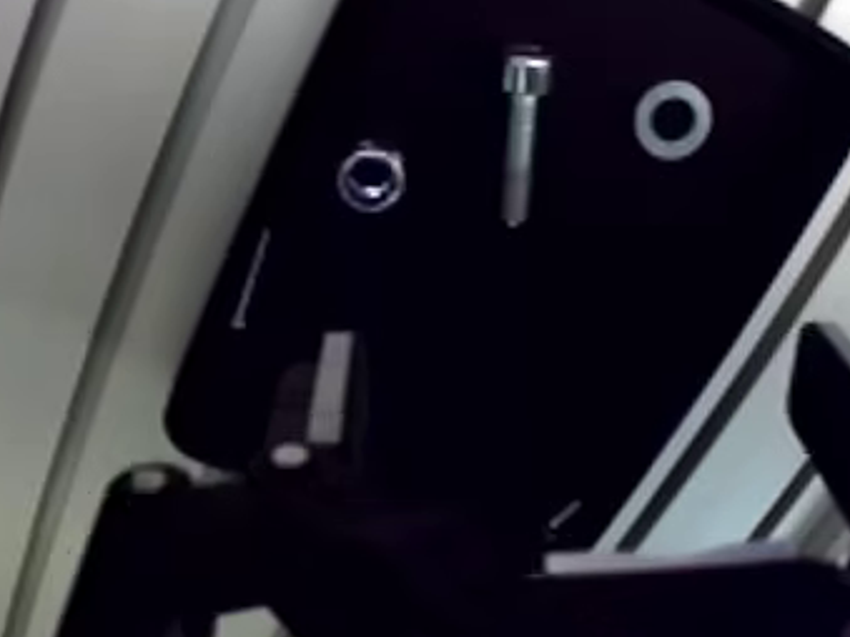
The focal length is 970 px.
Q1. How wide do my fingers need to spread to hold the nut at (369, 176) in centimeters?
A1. 1.9 cm.

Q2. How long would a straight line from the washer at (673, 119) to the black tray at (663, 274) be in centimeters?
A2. 4.8 cm.

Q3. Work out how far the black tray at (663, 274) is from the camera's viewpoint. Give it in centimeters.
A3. 28.5 cm.

